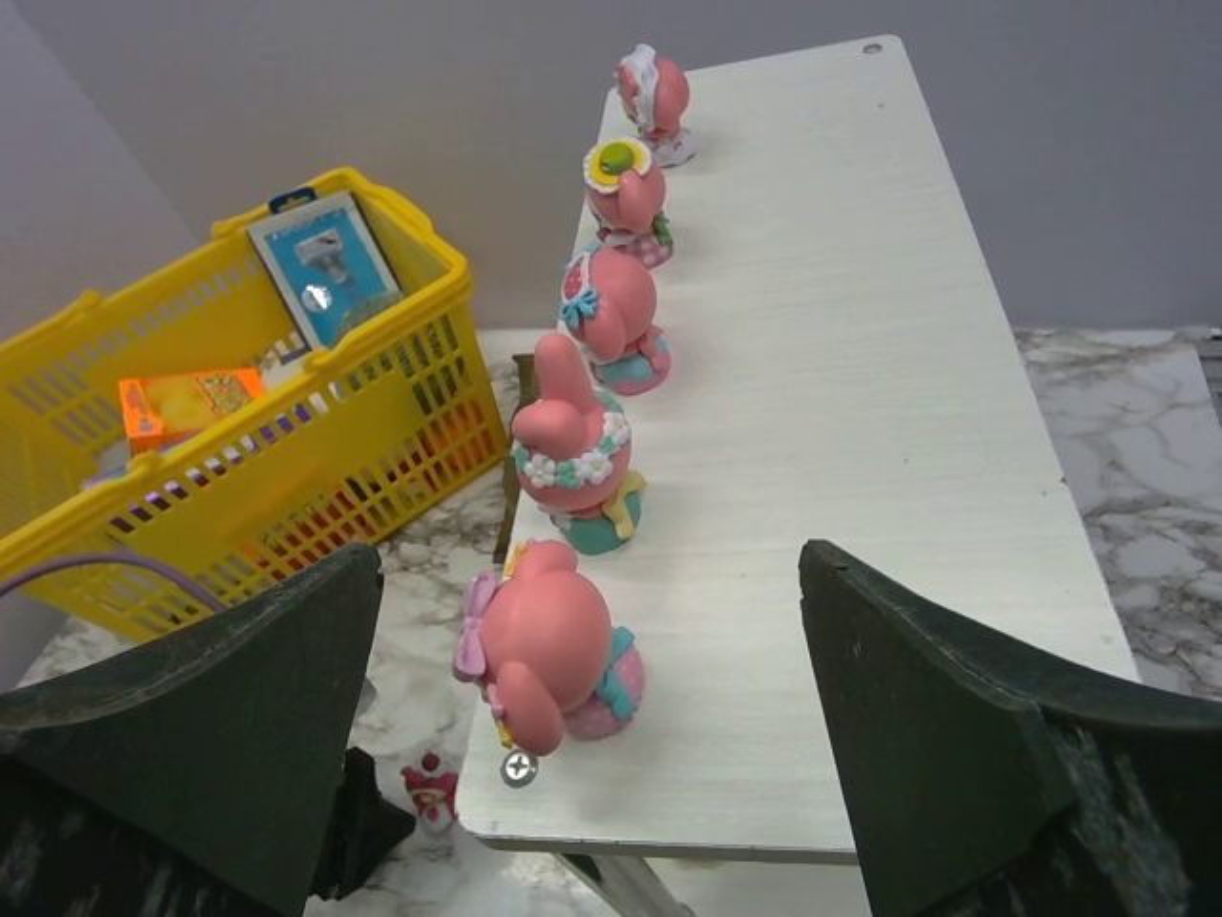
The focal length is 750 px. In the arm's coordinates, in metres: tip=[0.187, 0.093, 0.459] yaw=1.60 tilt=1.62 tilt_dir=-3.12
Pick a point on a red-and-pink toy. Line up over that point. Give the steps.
Red-and-pink toy: at (652, 85)
Spot straight below the gripper: (675, 756)
Offset right in the image ≈ 0.019 m, after correcting for the viewing angle (in raw pixels, the point is left of the landing spot)
Offset up in the image ≈ 0.340 m
Image right, in the arm's axes = (cos(yaw), sin(yaw)) = (cos(1.60), sin(1.60)) = (-0.029, 1.000)
Image up, in the arm's axes = (-sin(yaw), cos(yaw)) = (-1.000, -0.029)
Move = offset right · image right + offset up · image up = 0.019 · (-0.029, 1.000) + 0.340 · (-1.000, -0.029) = (-0.341, 0.009) m
Target = tip + move = (0.187, 0.093) + (-0.341, 0.009) = (-0.154, 0.102) m
Distance to move = √((-0.341)² + 0.009²) = 0.341 m
Lined up before moving (within 0.02 m)? 0.341 ≥ 0.02, so no
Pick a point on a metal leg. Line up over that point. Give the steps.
Metal leg: at (625, 883)
Spot straight below the gripper: (675, 756)
Offset right in the image ≈ -0.050 m
Offset up in the image ≈ 0.003 m
Image right, in the arm's axes = (cos(yaw), sin(yaw)) = (cos(1.60), sin(1.60)) = (-0.029, 1.000)
Image up, in the arm's axes = (-sin(yaw), cos(yaw)) = (-1.000, -0.029)
Move = offset right · image right + offset up · image up = -0.050 · (-0.029, 1.000) + 0.003 · (-1.000, -0.029) = (-0.002, -0.050) m
Target = tip + move = (0.187, 0.093) + (-0.002, -0.050) = (0.185, 0.043) m
Distance to move = √((-0.002)² + (-0.050)²) = 0.050 m
Lined up before moving (within 0.02 m)? 0.050 ≥ 0.02, so no
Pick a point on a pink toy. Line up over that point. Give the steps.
Pink toy: at (558, 673)
Spot straight below the gripper: (675, 756)
Offset right in the image ≈ -0.023 m
Offset up in the image ≈ 0.007 m
Image right, in the arm's axes = (cos(yaw), sin(yaw)) = (cos(1.60), sin(1.60)) = (-0.029, 1.000)
Image up, in the arm's axes = (-sin(yaw), cos(yaw)) = (-1.000, -0.029)
Move = offset right · image right + offset up · image up = -0.023 · (-0.029, 1.000) + 0.007 · (-1.000, -0.029) = (-0.006, -0.023) m
Target = tip + move = (0.187, 0.093) + (-0.006, -0.023) = (0.181, 0.070) m
Distance to move = √((-0.006)² + (-0.023)²) = 0.024 m
Lined up before moving (within 0.02 m)? 0.024 ≥ 0.02, so no
